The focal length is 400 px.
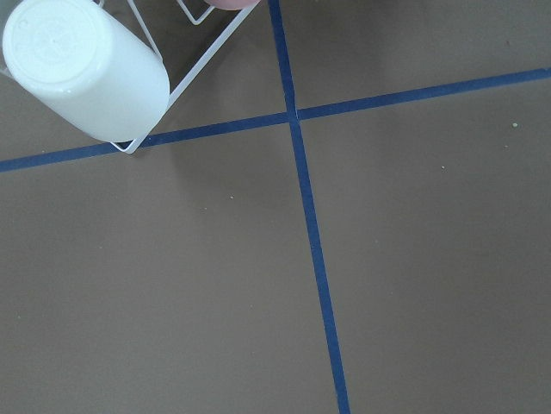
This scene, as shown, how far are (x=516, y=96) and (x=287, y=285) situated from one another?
0.886 feet

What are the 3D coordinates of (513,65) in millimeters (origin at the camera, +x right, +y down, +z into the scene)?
(217, -130, 363)

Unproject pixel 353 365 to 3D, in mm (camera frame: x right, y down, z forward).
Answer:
(70, 141, 361)

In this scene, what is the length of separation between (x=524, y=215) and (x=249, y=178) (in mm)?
252

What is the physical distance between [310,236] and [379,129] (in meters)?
0.116

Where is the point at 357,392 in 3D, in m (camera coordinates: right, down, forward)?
(0.074, 0.166, 0.361)

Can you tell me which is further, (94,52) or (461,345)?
(461,345)

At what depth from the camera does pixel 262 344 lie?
36.2cm

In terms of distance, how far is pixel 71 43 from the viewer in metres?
0.205

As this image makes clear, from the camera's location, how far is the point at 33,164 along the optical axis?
14.36 inches

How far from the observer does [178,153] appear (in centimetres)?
36.4

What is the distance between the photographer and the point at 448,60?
1.194 feet

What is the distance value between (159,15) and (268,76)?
11.4 cm

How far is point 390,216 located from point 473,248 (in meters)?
0.080

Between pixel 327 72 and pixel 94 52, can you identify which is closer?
pixel 94 52

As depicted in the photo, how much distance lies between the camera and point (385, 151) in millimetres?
363

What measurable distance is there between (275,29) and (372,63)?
9.4 centimetres

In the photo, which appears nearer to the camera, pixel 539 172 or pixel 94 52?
pixel 94 52

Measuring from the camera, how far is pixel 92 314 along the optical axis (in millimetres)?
363

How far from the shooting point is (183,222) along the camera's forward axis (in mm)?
364

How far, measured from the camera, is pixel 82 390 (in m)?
0.362
